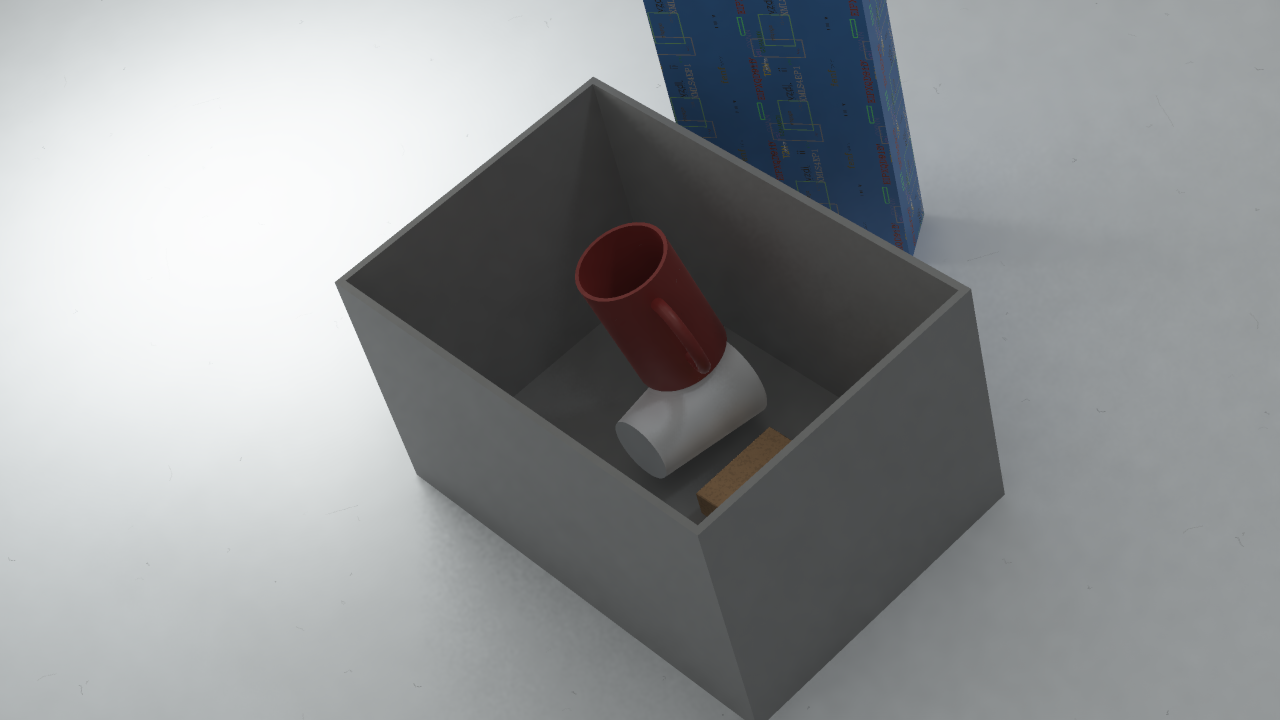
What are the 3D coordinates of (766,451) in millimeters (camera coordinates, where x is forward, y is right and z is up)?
(1894, 94, -68)

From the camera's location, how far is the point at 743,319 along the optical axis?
1987mm

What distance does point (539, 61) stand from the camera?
7.526ft

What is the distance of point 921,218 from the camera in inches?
80.88

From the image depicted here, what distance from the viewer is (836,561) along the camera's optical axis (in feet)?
5.693

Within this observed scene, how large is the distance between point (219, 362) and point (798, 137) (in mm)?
529

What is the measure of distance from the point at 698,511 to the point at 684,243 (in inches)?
8.58

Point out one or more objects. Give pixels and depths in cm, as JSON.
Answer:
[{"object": "mug", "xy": [652, 313], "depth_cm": 182.3}]

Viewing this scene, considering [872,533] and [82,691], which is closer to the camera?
[872,533]

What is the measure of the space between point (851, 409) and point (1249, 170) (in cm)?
53.1

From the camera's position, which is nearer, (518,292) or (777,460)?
(777,460)

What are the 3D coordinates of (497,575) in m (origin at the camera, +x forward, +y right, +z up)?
(1.904, -0.107, -0.161)

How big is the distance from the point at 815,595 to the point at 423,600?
328mm

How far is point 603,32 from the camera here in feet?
7.554

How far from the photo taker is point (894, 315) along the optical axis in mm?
1791

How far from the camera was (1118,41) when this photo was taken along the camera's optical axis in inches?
84.77

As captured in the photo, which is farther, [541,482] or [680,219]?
[680,219]

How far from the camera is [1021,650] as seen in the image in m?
1.762
